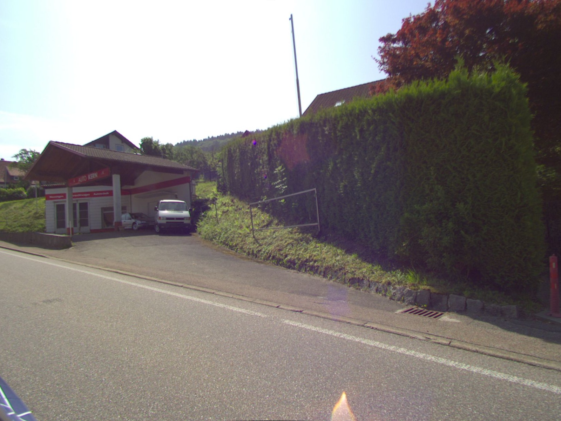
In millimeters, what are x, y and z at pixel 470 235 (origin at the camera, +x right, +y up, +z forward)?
(2977, -375, 5552)

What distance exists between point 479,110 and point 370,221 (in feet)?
9.08

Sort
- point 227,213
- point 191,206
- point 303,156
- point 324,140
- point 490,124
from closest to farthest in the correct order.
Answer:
point 490,124, point 324,140, point 303,156, point 227,213, point 191,206

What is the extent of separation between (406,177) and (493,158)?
4.38 feet

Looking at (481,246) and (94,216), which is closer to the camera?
(481,246)

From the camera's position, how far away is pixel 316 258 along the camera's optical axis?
8.45 m

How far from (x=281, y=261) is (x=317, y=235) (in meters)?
1.33

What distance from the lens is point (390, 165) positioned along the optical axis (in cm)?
657

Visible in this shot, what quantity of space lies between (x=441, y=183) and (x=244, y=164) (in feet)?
43.3

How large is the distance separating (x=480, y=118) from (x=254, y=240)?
859cm

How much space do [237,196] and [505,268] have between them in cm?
1630

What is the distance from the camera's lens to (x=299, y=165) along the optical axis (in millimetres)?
10838

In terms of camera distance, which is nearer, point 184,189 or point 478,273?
point 478,273

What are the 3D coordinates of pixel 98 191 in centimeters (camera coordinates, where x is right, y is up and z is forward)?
(-1593, 158, 3026)

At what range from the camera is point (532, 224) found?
5.23 metres

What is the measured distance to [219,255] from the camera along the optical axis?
12360mm

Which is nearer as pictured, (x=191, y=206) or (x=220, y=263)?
(x=220, y=263)

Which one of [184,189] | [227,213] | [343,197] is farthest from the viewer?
[184,189]

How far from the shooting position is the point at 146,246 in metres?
14.7

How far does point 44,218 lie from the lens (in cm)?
3196

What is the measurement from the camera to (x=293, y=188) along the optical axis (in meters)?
11.3

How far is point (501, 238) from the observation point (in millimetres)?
5436

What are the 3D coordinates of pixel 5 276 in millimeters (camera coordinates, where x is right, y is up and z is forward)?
(-7085, -1656, 8861)
